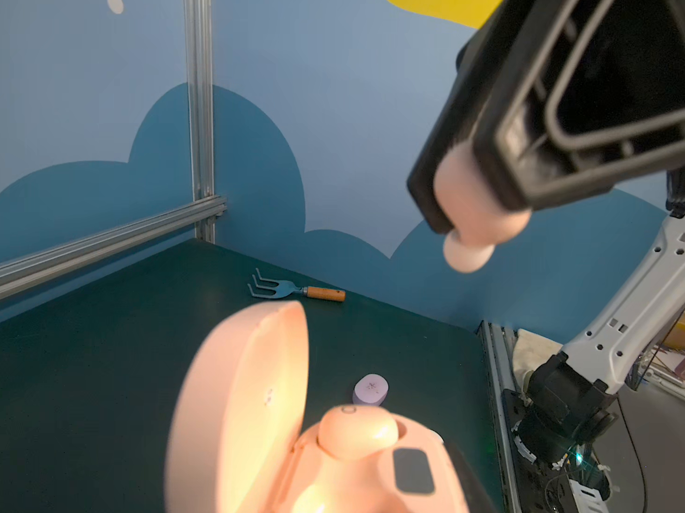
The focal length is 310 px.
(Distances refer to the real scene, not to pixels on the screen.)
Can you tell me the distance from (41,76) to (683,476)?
42.24 inches

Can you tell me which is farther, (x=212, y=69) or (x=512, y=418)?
(x=212, y=69)

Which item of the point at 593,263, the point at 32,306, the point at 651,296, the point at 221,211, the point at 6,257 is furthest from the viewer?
the point at 221,211

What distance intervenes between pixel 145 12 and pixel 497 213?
2.344ft

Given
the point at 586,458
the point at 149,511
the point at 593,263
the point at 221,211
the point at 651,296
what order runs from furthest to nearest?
the point at 221,211
the point at 593,263
the point at 586,458
the point at 651,296
the point at 149,511

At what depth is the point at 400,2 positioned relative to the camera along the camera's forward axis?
21.92 inches

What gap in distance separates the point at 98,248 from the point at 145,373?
228mm

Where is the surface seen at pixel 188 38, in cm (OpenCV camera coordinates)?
(-28.9, -38.3, 65.2)

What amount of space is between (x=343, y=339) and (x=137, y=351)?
0.313 m

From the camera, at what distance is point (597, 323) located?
35.8cm

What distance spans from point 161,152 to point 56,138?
0.179 meters

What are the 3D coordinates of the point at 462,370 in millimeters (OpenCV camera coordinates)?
(221, 198, 547)

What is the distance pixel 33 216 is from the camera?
1.578 ft

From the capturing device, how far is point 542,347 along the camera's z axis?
0.624 m

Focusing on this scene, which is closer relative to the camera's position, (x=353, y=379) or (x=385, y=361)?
(x=353, y=379)

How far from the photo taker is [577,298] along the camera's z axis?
2.091ft

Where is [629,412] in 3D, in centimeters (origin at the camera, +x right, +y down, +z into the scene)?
(53.5, 27.0, 53.0)

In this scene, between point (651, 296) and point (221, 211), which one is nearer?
point (651, 296)

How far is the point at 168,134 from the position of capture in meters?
0.665

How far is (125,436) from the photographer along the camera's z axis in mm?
351

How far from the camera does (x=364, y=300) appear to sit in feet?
2.256

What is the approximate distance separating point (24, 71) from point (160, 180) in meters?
0.245

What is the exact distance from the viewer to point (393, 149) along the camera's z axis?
0.639 m
